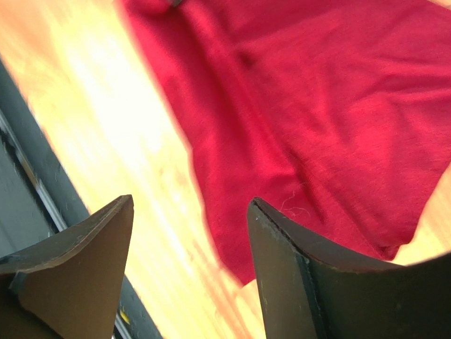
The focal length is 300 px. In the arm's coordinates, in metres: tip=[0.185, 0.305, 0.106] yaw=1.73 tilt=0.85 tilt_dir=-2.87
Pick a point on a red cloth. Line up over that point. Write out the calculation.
Red cloth: at (328, 92)
Going straight down, the gripper lands at: (204, 185)
Offset right in the image ≈ 0.092 m
Offset up in the image ≈ 0.069 m
Image right, in the arm's axes = (cos(yaw), sin(yaw)) = (cos(1.73), sin(1.73)) = (-0.159, 0.987)
Image up, in the arm's axes = (-sin(yaw), cos(yaw)) = (-0.987, -0.159)
Move = offset right × image right + offset up × image up = 0.092 × (-0.159, 0.987) + 0.069 × (-0.987, -0.159) = (-0.083, 0.080) m
New position = tip + move = (0.185, 0.305) + (-0.083, 0.080) = (0.102, 0.385) m
Length of the move = √((-0.083)² + 0.080²) = 0.115 m
Lined up to begin with (within 0.02 m)? 0.115 ≥ 0.02, so no
